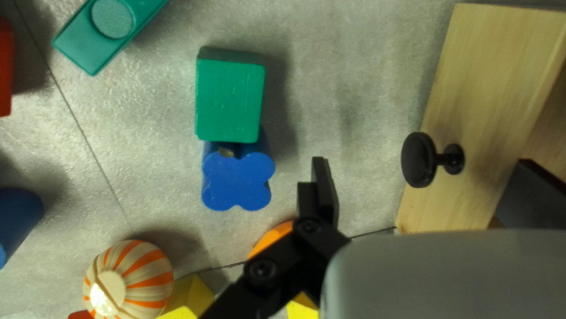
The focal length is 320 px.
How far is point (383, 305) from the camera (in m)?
0.07
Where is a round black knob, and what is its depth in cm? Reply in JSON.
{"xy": [421, 159], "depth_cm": 17.2}
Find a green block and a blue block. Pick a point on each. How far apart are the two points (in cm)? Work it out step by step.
Green block: at (230, 70), depth ≈ 14.3 cm
Blue block: at (238, 165), depth ≈ 15.9 cm
Offset across the image ≈ 4.3 cm
Depth offset = 15.9 − 14.3 = 1.6 cm
Distance = √(offset across the image² + depth offset²) = √(4.3² + 1.6²) = 4.6 cm
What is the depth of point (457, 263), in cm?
7.3
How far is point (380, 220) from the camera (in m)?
0.25
